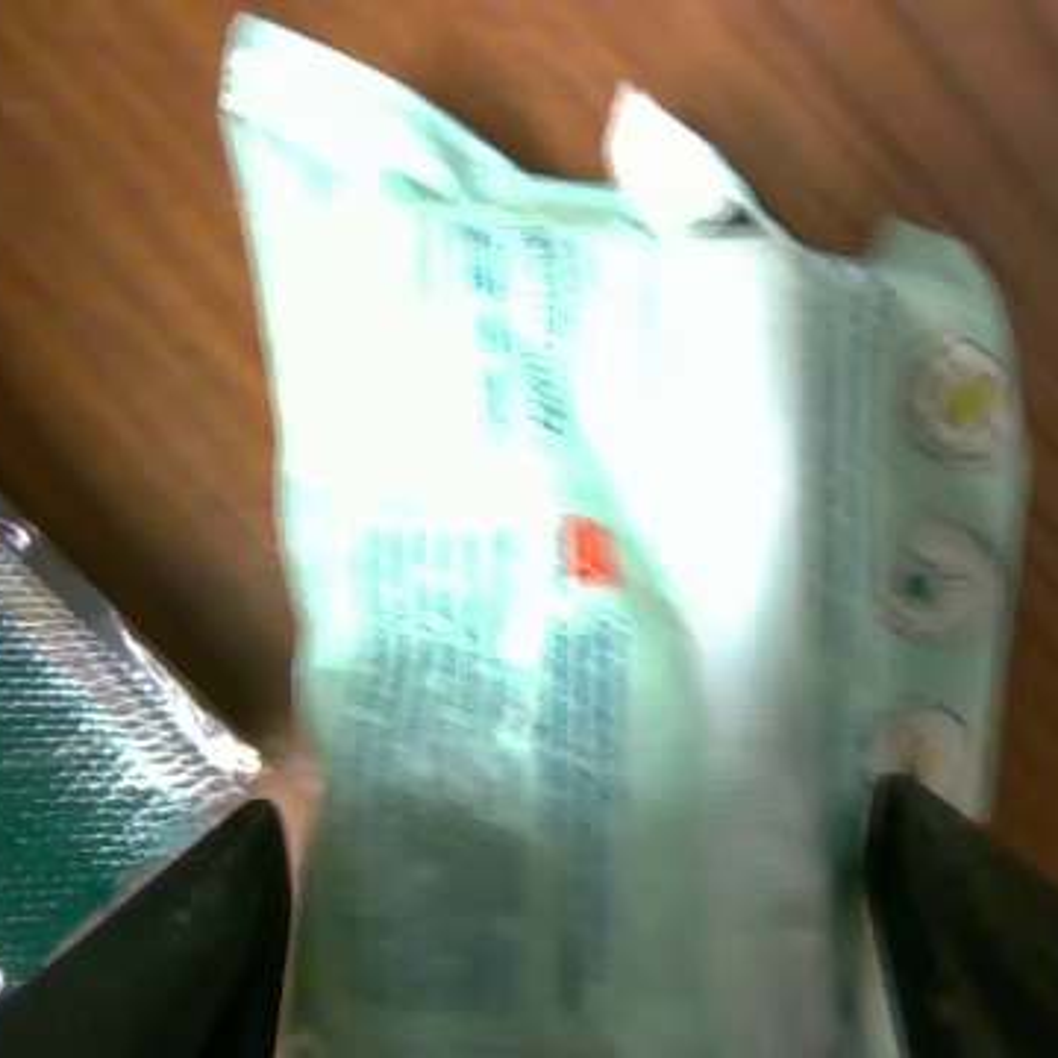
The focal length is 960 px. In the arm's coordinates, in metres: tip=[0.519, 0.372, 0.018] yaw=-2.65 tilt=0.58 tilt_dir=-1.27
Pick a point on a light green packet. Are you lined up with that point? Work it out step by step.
Light green packet: pixel (656, 442)
Going straight down, the gripper lands at: (556, 875)
Offset right in the picture ≈ 0.007 m
Offset up in the picture ≈ 0.041 m
Picture right, in the arm's axes = (cos(yaw), sin(yaw)) = (cos(-2.65), sin(-2.65)) = (-0.882, -0.472)
Picture up, in the arm's axes = (-sin(yaw), cos(yaw)) = (0.472, -0.882)
Move = offset right · picture right + offset up · picture up = 0.007 · (-0.882, -0.472) + 0.041 · (0.472, -0.882) = (0.013, -0.039) m
Goal = tip + move = (0.519, 0.372) + (0.013, -0.039) = (0.532, 0.333) m
Distance to move = √(0.013² + (-0.039)²) = 0.041 m
Lined up (within 0.02 m)? 0.041 ≥ 0.02, so no
